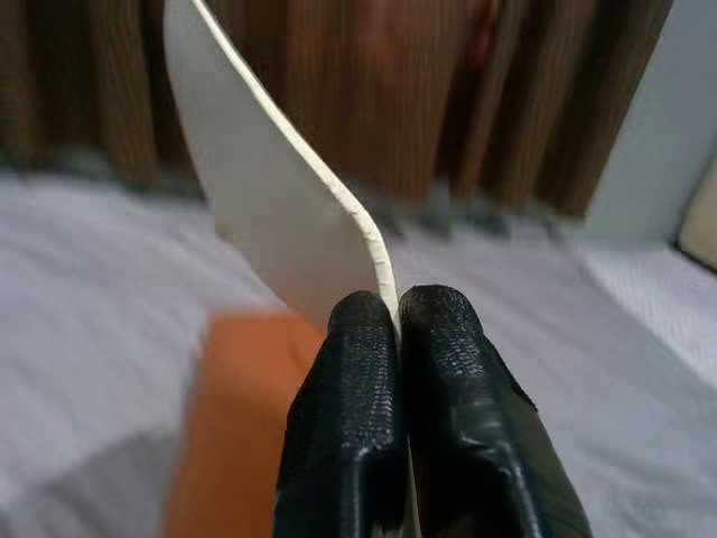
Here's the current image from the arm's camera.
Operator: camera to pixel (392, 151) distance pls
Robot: 84.4 centimeters
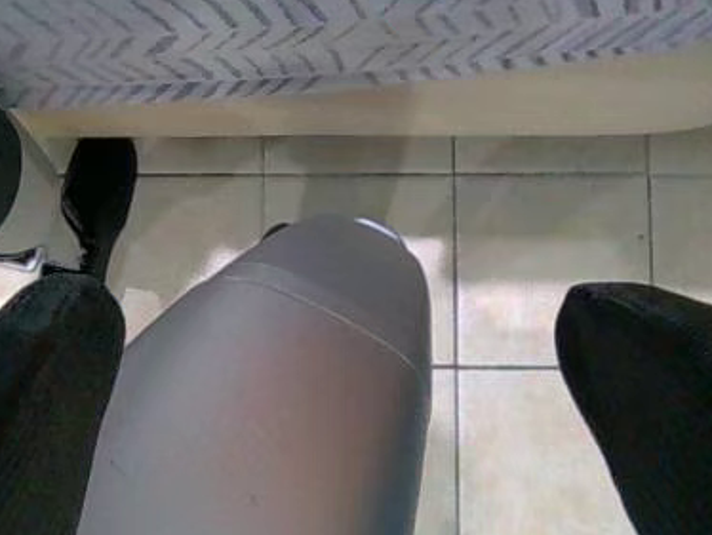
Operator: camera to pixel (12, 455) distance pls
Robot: 6.4 centimeters
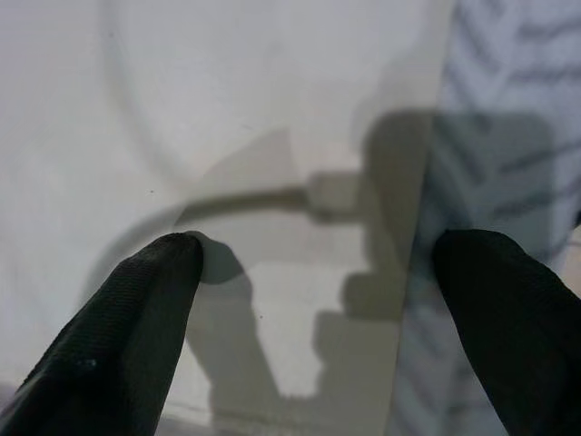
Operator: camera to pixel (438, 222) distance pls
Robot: 9.7 centimeters
